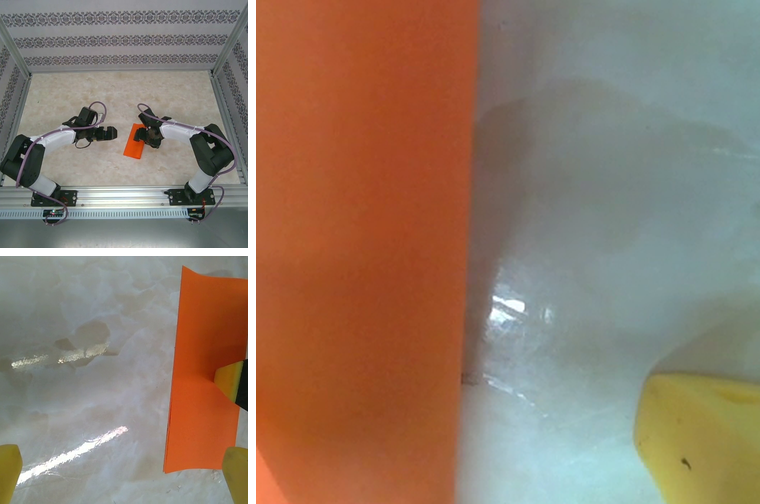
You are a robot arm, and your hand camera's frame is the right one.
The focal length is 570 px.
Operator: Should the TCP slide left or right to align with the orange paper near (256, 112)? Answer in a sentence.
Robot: With the gripper as reference, the orange paper near (256, 112) sits to the left.
